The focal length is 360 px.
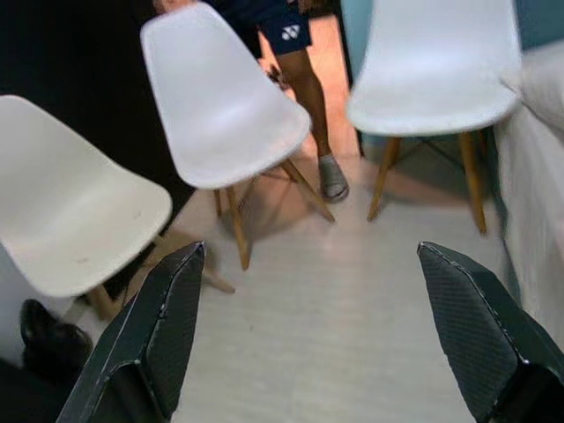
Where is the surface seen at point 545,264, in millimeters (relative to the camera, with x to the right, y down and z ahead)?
(432, 95, 597)

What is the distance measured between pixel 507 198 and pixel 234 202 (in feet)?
2.335

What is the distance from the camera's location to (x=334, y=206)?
1.270m

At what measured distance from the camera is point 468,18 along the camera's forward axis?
929mm

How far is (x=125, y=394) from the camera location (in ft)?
0.215

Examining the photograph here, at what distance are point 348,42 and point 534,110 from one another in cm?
61.4

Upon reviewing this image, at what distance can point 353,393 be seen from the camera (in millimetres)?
815

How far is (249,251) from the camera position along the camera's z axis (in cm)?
122.6

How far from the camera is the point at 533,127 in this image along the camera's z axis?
0.716 m

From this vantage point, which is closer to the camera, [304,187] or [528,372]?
[528,372]

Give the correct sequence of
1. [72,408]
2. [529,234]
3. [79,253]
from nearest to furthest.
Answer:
[72,408], [529,234], [79,253]

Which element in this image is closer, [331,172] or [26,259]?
[26,259]

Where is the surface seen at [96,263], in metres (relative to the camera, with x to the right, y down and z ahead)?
(-0.442, 0.133, 0.843)

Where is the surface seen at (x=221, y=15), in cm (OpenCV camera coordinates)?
(-19.2, -58.6, 109.6)

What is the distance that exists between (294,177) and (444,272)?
1.039 metres

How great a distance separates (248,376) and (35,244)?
0.645 metres

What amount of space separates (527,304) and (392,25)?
78.0 cm

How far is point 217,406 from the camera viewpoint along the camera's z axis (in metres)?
0.880

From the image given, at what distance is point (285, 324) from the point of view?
0.983 meters

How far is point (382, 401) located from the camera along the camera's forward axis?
2.593ft

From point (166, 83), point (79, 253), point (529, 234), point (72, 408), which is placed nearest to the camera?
point (72, 408)

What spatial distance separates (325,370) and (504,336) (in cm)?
88.1
